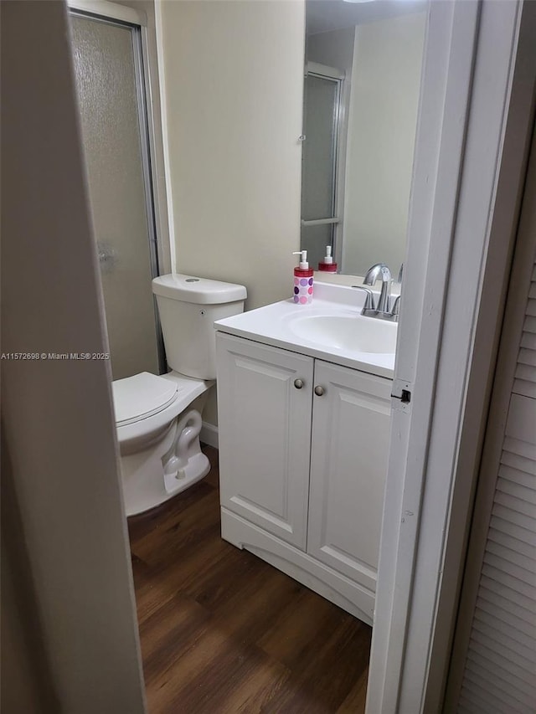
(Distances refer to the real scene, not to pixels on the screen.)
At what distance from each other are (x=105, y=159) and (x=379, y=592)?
6.10ft

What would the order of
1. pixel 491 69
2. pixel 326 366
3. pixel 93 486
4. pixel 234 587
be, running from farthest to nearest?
pixel 234 587 > pixel 326 366 > pixel 491 69 > pixel 93 486

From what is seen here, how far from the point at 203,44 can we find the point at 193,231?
69 centimetres

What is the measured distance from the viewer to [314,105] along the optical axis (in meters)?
1.68

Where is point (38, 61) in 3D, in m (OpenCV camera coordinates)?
(-0.10, -0.13, 0.21)

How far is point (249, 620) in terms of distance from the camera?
1509 millimetres

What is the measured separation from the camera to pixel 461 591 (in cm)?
92

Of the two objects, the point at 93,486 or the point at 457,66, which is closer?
the point at 93,486

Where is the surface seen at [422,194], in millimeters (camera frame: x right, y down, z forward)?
(225, -236, 732)

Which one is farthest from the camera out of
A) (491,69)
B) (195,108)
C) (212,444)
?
(212,444)

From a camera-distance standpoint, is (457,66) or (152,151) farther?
(152,151)

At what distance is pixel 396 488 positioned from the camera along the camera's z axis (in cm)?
90

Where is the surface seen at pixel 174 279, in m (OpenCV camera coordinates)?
(-0.39, -0.32, 2.09)

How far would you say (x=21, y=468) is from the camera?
249 mm

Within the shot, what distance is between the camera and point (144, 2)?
1.93 m

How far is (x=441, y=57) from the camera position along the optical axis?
2.20ft

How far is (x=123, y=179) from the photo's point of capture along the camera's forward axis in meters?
2.11

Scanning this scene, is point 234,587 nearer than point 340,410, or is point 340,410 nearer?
point 340,410

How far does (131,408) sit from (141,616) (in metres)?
0.67

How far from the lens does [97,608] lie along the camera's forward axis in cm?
31

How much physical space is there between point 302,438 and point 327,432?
0.30ft

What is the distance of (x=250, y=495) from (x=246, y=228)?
100 centimetres

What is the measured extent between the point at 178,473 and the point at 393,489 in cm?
139
